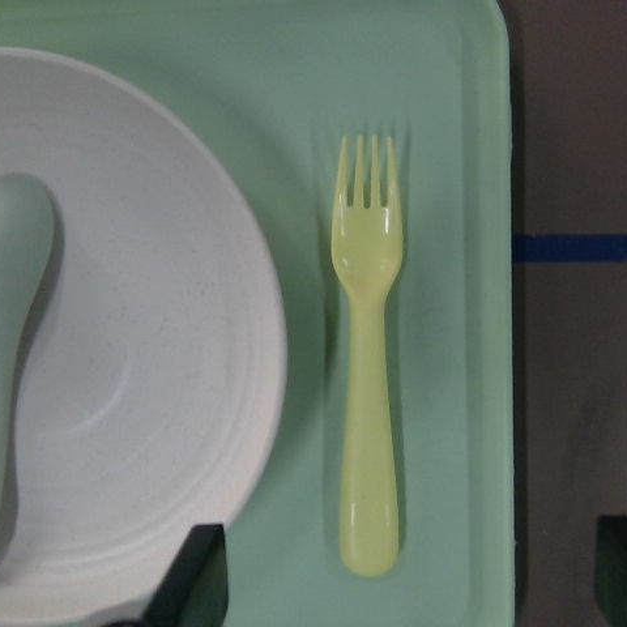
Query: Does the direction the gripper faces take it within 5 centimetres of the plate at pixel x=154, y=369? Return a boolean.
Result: false
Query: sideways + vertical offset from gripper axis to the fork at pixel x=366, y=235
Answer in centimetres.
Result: left 1.1 centimetres, then up 8.0 centimetres
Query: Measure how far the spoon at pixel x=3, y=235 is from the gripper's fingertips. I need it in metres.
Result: 0.168 metres
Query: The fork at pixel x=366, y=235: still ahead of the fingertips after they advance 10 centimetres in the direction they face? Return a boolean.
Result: false
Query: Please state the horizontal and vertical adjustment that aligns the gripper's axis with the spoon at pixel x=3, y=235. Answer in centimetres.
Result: left 13.7 centimetres, then up 8.0 centimetres
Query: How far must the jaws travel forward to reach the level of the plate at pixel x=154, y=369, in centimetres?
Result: 6.4 centimetres
